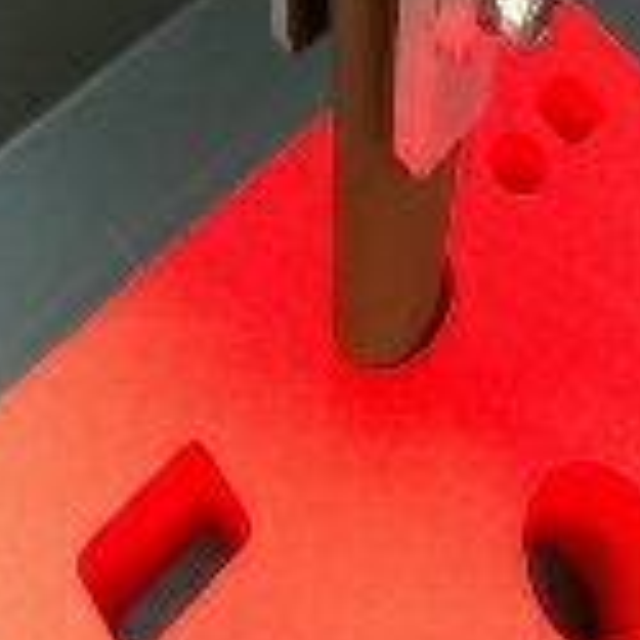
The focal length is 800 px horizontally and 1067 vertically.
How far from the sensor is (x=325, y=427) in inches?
7.81

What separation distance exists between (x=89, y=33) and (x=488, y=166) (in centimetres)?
15.0

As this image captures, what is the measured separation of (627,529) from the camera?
0.205 meters

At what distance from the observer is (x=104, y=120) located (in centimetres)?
29.1

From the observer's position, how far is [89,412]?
197 millimetres

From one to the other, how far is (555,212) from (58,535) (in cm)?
14.5

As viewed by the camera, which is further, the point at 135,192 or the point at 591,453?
the point at 135,192

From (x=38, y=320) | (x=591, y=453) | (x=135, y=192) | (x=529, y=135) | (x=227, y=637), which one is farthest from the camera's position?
(x=135, y=192)

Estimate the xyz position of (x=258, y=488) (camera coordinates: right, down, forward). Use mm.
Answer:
(-14, 29, 192)

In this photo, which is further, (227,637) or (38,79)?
(38,79)

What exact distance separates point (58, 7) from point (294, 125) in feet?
0.291

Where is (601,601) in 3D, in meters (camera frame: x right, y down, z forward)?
(0.076, 0.057, 0.220)

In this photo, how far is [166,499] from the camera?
7.94 inches

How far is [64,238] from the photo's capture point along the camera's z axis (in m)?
0.271

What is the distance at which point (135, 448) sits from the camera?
0.637 feet

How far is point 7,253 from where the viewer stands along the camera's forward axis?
10.57 inches

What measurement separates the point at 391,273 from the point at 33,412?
3.53 inches

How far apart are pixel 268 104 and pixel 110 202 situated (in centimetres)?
6.5

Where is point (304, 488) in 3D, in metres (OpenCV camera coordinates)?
(-0.004, 0.029, 0.193)

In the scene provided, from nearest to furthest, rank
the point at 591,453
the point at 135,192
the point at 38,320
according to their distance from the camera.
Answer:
the point at 591,453 → the point at 38,320 → the point at 135,192

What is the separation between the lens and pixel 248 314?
209 mm

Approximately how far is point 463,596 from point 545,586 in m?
0.051

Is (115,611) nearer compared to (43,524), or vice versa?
(43,524)
